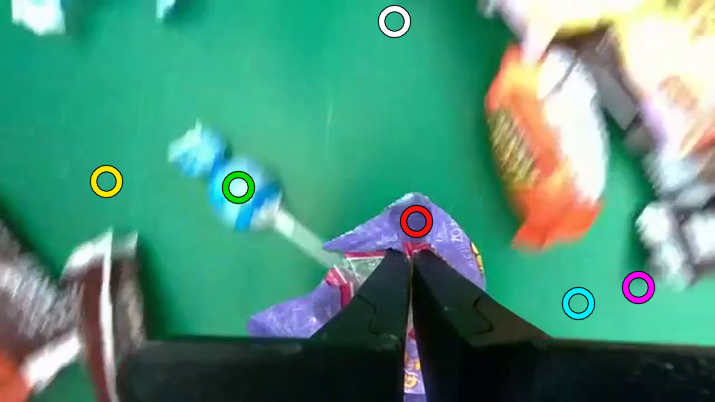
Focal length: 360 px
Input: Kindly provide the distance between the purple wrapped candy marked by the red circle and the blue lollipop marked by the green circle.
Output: Around 6.3 cm.
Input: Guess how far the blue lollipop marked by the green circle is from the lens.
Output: Around 12.6 cm.
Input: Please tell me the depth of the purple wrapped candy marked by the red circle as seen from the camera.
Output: Around 10.4 cm.
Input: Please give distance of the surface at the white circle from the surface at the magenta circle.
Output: Around 14.4 cm.
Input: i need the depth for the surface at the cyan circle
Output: Around 14.3 cm.
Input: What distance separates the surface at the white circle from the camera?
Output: Around 14.3 cm.
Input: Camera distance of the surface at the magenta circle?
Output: Around 14.3 cm.
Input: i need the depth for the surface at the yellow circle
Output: Around 14.1 cm.
